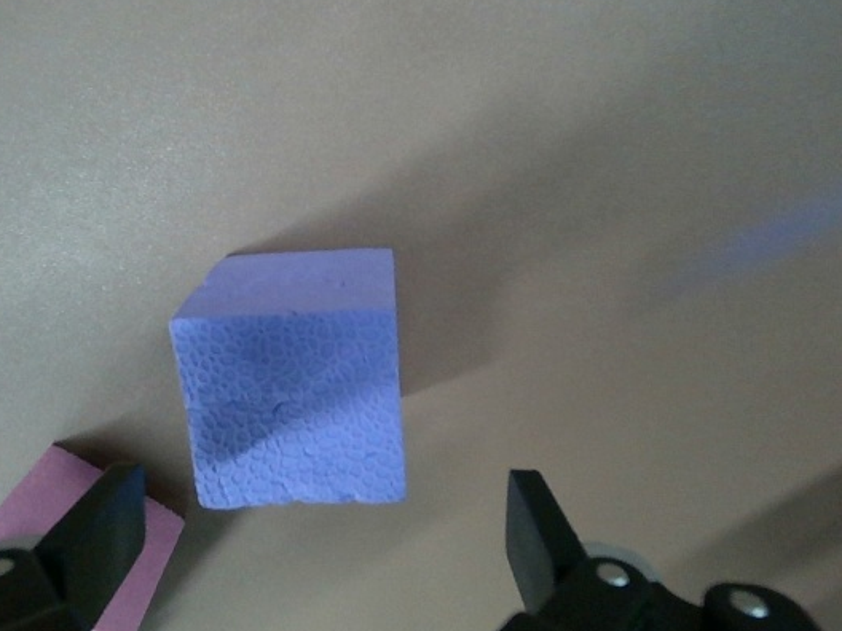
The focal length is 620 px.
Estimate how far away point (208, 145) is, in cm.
20.3
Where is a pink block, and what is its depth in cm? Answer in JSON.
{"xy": [35, 505], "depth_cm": 21.1}
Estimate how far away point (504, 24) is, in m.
0.19
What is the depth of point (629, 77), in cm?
19.4
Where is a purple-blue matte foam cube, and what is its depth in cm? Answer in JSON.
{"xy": [284, 338], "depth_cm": 15.8}
